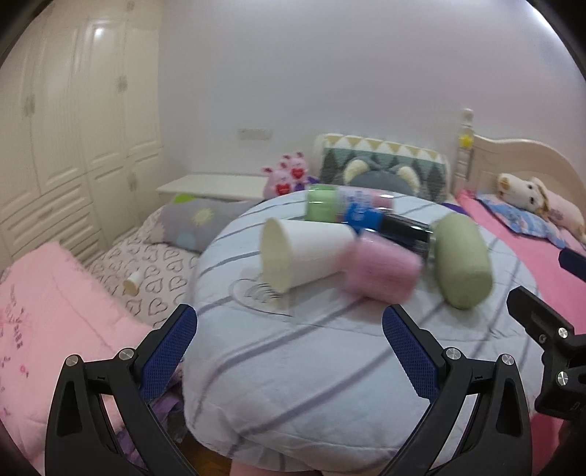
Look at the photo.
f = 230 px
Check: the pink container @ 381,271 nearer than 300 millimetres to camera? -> yep
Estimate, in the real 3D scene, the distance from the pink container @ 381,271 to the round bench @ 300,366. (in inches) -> 4.2 inches
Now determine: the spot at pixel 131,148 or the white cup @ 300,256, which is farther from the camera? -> the spot at pixel 131,148
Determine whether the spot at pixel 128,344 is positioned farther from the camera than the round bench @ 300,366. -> yep
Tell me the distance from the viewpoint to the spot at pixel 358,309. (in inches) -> 7.9 inches
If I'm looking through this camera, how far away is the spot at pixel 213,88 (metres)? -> 1.268 metres
